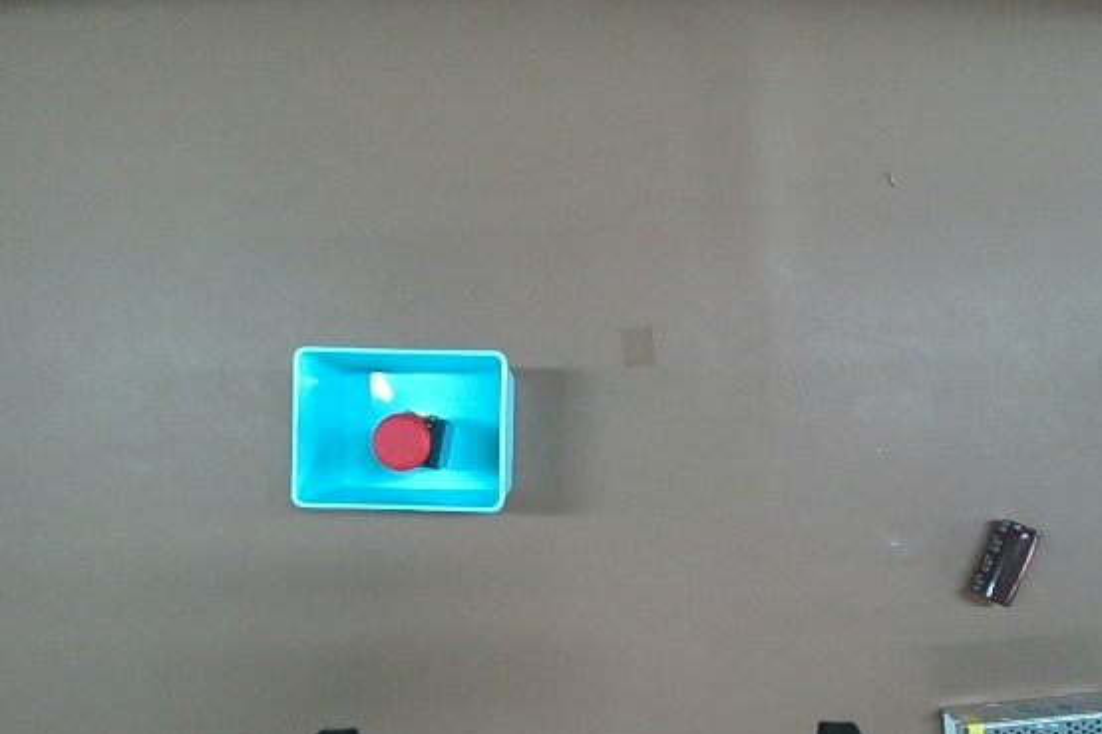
Q: How wide does the hand have to open to take the red cap? Round it.
A: 4 cm
